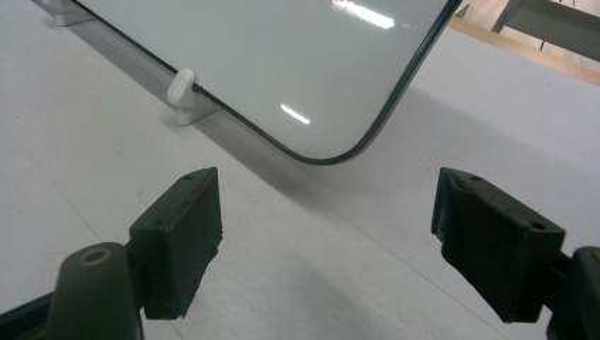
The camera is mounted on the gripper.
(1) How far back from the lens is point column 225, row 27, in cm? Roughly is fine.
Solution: 18 cm
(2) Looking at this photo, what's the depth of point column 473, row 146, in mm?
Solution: 222 mm
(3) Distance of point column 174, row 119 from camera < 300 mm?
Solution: yes
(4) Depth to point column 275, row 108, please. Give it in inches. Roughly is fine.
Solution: 6 in
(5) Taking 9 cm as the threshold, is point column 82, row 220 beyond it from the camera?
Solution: yes
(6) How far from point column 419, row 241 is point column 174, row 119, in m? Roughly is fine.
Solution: 0.17 m
